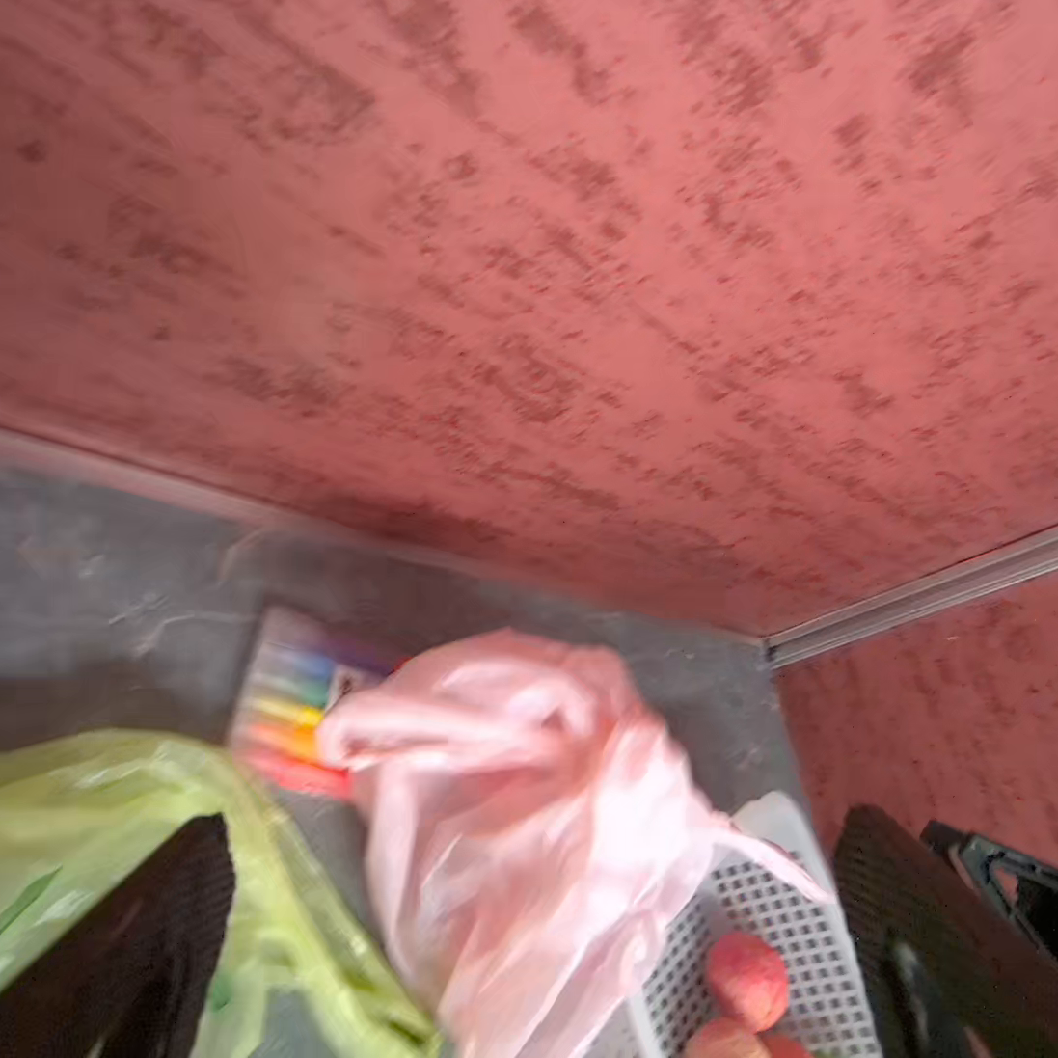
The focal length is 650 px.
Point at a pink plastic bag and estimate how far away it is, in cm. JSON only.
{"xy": [544, 830], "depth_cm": 35.1}
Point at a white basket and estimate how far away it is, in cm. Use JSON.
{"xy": [744, 899], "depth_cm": 56.5}
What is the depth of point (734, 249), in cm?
32.5
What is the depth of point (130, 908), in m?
0.075
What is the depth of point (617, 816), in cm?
34.7
